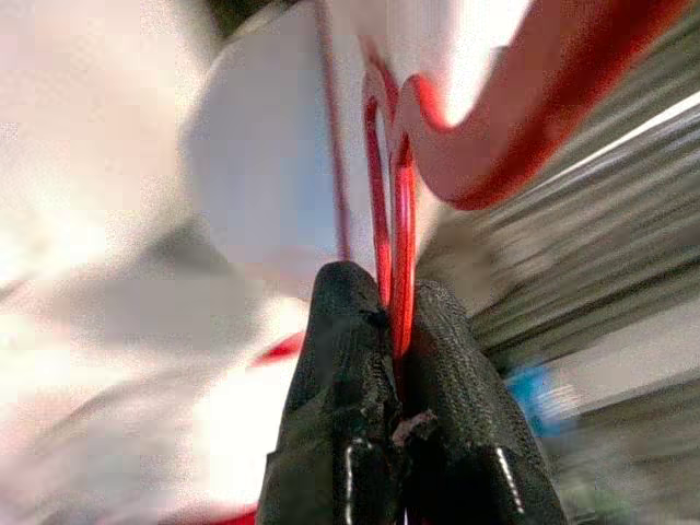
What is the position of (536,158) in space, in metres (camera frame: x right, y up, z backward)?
(0.022, 0.012, -0.052)

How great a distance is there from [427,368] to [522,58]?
4.2 cm

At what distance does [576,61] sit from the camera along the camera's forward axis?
4.3 centimetres

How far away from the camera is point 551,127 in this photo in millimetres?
48

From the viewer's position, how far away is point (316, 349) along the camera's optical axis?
67mm

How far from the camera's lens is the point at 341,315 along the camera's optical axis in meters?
0.070

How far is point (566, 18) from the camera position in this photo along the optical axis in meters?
0.044

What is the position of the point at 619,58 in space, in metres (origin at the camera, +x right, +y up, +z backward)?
(0.026, 0.019, -0.042)

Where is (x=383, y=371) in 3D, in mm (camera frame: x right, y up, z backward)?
(5, -15, -61)

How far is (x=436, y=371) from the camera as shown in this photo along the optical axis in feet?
0.208

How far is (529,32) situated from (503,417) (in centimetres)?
4.7

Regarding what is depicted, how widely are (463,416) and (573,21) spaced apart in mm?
47

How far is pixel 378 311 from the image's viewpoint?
7.2 cm

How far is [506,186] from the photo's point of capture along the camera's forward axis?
5.5cm

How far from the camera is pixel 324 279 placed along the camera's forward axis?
84 millimetres
